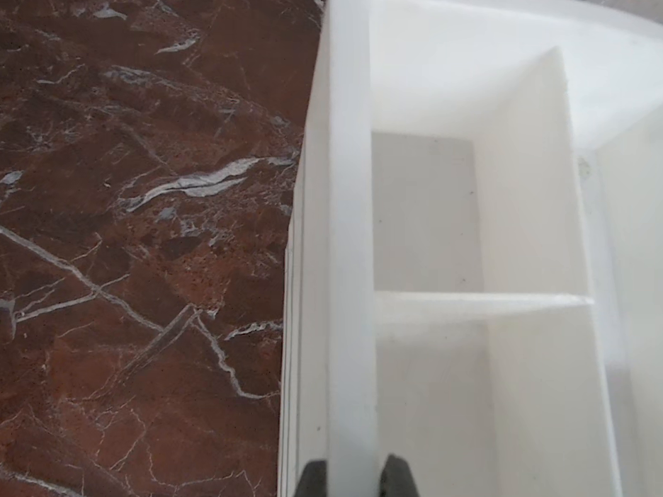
Query: How much farther than the surface at x=347, y=272 is the surface at x=149, y=304 from the camera, in metres?
Result: Roughly 0.250 meters
Query: How far is the surface at x=122, y=396 from where the picture was taken, in metres?
Result: Roughly 0.329 meters
Query: What's the distance from my viewpoint to the surface at x=273, y=354, in metres?
Result: Roughly 0.345 meters
Query: What depth does the camera see the surface at x=291, y=64 at, in metres?
Result: Roughly 0.392 meters
